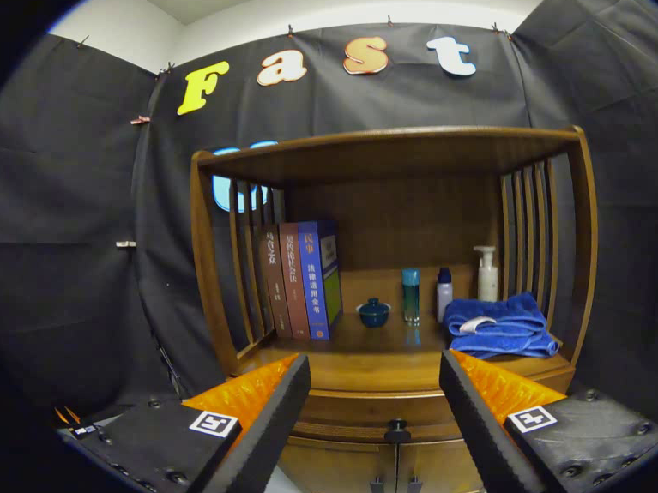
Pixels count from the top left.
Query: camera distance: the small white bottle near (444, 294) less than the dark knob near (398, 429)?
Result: no
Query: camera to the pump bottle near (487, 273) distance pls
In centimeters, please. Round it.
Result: around 54 cm
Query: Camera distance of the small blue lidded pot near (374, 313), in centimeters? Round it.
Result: around 58 cm
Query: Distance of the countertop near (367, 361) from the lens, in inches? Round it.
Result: around 17 in
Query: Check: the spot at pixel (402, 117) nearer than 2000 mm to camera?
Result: yes
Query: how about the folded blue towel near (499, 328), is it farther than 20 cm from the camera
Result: yes
